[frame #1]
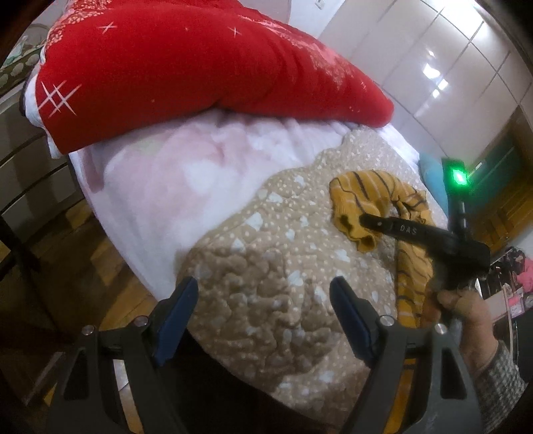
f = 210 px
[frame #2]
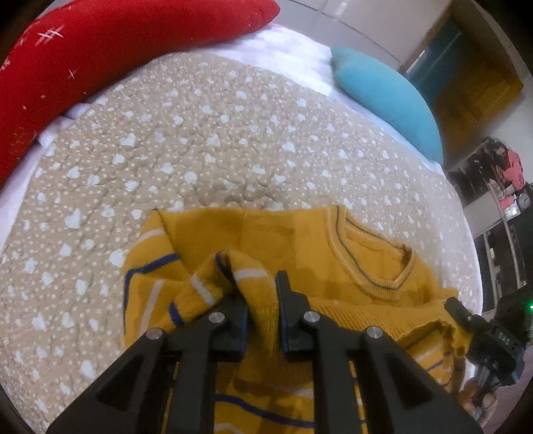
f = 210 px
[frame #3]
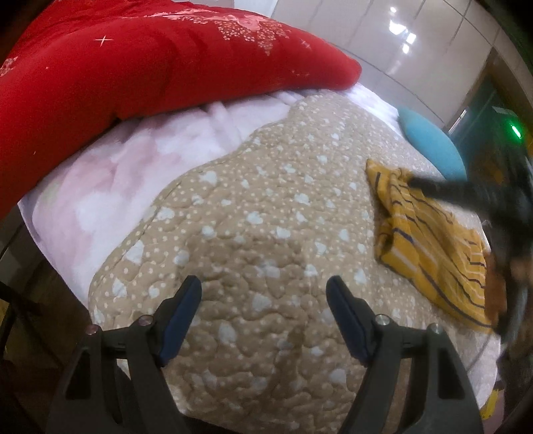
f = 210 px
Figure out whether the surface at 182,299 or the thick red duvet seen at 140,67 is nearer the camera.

Looks like the surface at 182,299.

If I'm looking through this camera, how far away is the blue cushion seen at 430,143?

I'd say 0.576m.

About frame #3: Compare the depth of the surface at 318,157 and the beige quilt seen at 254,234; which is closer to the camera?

That's the beige quilt seen at 254,234.

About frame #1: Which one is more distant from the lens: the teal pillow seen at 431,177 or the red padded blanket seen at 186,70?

The teal pillow, by depth.

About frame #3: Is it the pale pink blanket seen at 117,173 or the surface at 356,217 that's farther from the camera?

I think the surface at 356,217.

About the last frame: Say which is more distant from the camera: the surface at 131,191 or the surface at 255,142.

the surface at 255,142

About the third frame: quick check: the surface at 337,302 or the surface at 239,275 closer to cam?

That's the surface at 337,302.

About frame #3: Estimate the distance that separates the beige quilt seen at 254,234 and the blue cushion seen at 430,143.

They're about 0.856m apart.

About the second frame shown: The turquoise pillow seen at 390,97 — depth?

I'd estimate 0.386m.

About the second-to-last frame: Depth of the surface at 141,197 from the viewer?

Approximately 0.148m.

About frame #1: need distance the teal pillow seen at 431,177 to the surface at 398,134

About 0.527m, straight-line.

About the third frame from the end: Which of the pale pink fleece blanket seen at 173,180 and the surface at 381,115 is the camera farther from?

It would be the surface at 381,115.

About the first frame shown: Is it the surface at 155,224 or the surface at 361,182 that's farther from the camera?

The surface at 361,182 is more distant.

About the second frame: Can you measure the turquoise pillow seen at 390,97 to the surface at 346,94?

I get 0.122m.

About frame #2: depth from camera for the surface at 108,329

The surface at 108,329 sits about 0.098m away.

